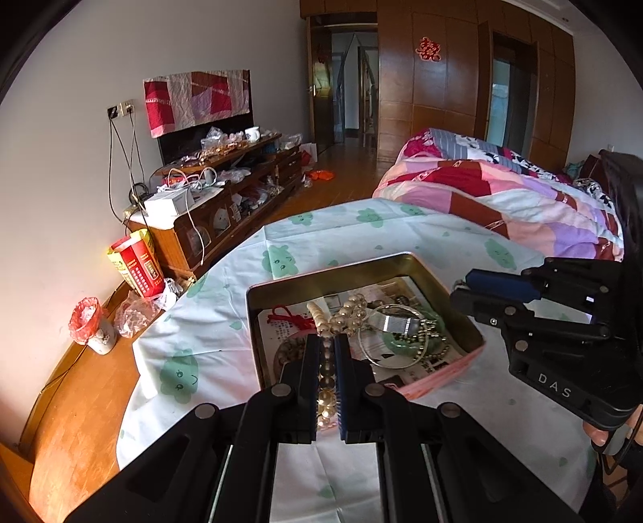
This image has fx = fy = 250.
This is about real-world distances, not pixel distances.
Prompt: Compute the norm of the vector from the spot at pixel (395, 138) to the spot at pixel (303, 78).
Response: 135.4 centimeters.

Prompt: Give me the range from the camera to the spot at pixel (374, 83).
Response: 298.1 centimeters.

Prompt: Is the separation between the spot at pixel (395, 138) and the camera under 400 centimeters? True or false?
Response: True.

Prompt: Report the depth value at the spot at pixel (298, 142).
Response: 177.1 centimeters.

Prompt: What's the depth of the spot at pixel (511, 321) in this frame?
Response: 10.2 centimeters.

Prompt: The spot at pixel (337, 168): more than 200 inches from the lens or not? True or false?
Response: False.

